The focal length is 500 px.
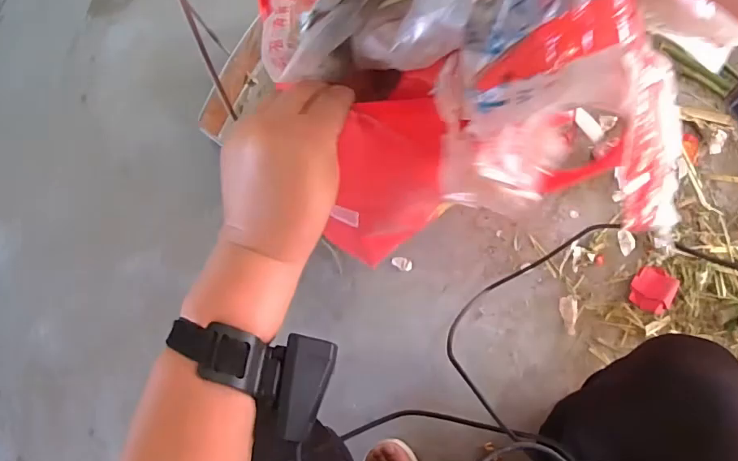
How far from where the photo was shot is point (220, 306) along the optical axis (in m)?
0.294

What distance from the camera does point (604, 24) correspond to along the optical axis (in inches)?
8.76

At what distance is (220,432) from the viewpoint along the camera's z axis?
0.876 feet

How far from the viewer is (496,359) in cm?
71.6

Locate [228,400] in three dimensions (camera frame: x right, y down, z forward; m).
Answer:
(-0.088, 0.097, 0.277)

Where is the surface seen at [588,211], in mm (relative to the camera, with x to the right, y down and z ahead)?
(331, -30, 705)

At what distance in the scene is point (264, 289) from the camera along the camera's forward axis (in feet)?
1.019

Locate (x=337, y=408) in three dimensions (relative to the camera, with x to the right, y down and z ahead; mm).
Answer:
(-58, 266, 728)

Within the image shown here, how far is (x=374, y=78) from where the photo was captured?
1.400ft

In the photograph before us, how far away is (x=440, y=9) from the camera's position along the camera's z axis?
255mm

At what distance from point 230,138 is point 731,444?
1.408 feet

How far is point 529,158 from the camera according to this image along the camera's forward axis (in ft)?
1.237

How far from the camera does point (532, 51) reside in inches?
9.36

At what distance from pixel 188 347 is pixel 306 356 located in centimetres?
7.5

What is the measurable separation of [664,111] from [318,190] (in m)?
0.212
